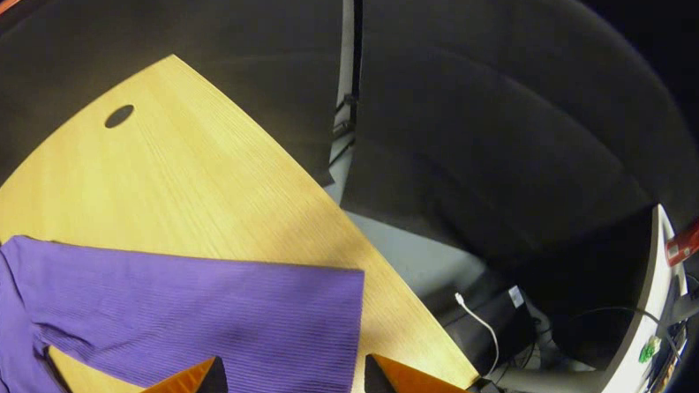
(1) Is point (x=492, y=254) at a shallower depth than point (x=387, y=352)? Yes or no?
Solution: No
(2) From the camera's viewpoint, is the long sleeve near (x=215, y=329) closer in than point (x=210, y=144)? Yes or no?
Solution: Yes
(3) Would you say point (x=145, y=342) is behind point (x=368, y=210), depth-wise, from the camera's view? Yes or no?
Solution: No
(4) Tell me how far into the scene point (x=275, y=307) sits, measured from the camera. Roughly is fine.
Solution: Approximately 194mm
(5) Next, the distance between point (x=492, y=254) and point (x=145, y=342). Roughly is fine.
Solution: Approximately 1048mm
